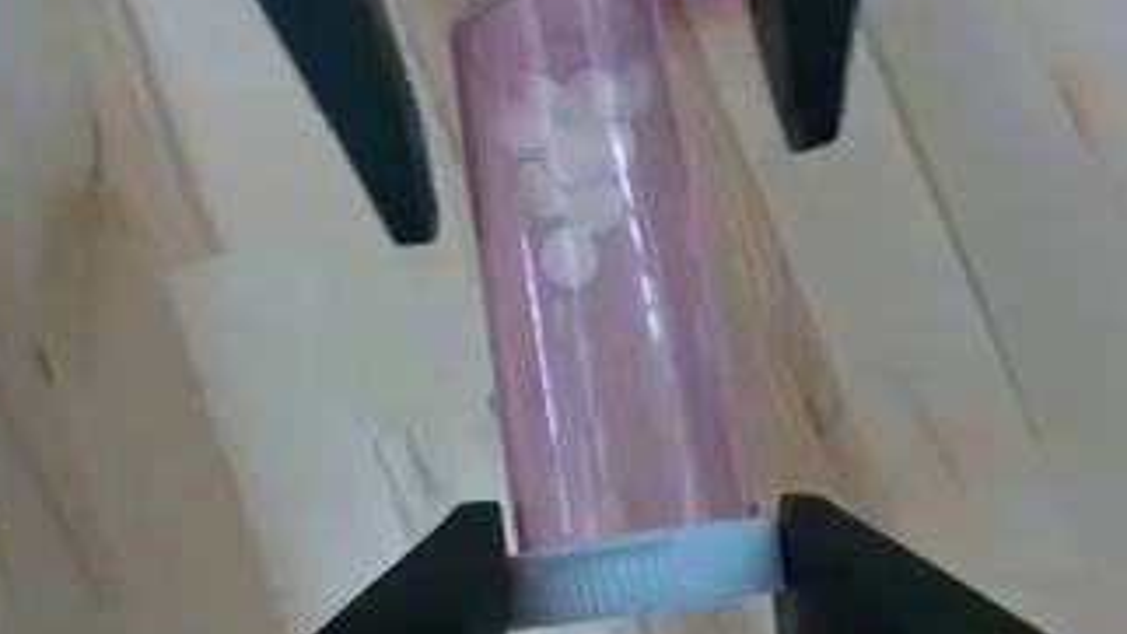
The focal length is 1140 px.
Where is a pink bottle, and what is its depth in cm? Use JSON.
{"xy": [582, 208], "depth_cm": 10.6}
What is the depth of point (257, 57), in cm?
34.6
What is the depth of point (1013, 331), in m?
0.314
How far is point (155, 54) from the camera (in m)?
0.350
